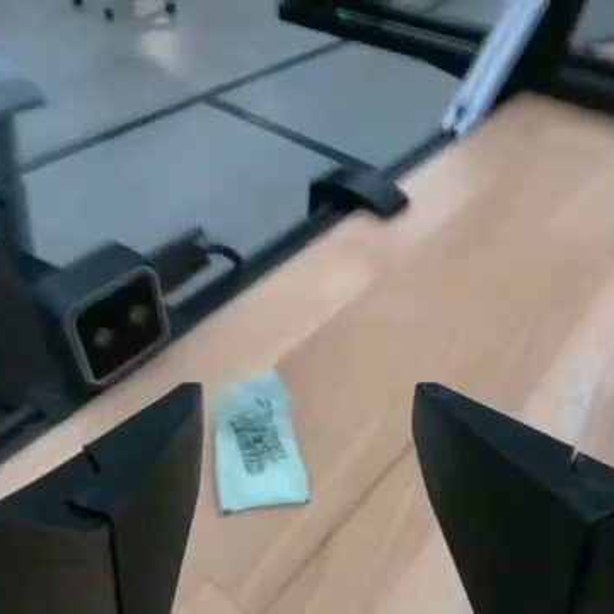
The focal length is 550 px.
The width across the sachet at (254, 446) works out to 3.2 centimetres.
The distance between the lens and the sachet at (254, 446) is 21.4 centimetres.
